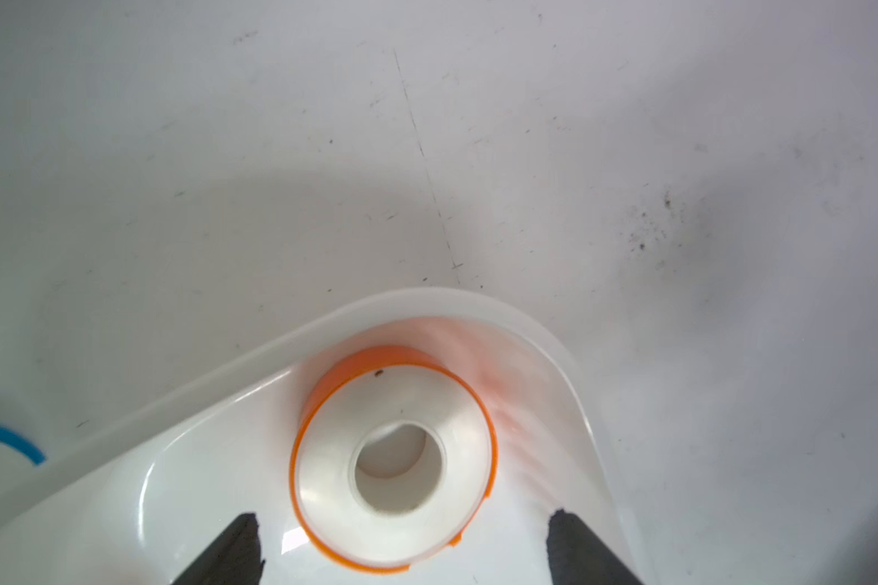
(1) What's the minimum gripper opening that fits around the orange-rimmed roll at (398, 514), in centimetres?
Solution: Just about 7 cm.
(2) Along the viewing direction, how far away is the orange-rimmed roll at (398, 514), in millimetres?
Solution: Approximately 128 mm.
